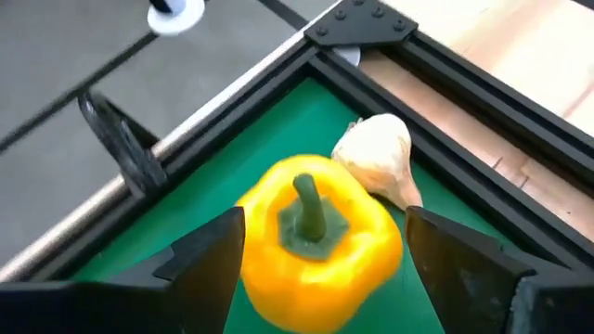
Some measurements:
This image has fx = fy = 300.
The TCP must translate sideways to align with the yellow pepper near (321, 243), by 0.3cm to the left.
The approach-axis offset between the TCP and the yellow pepper near (321, 243) is 0.6cm.
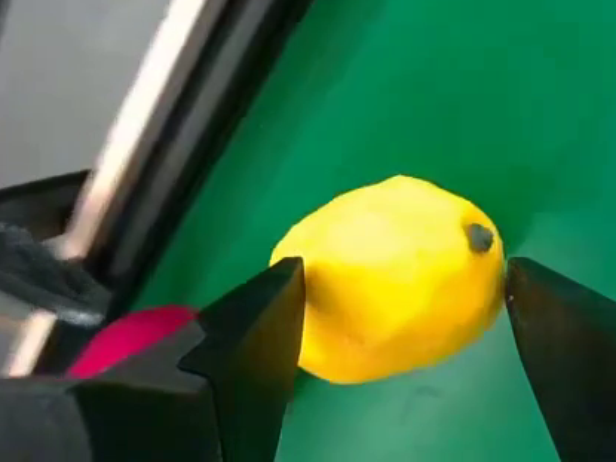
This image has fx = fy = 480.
The TCP must translate sideways to align with the yellow lemon near (395, 277), by 0.4cm to the left.
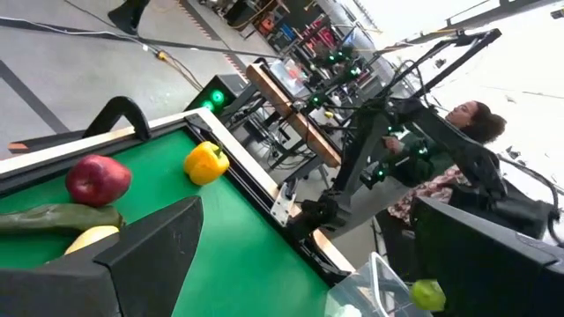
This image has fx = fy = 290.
The TCP must translate sideways to align with the dark cucumber near (53, 218), by 26.3cm to the left.
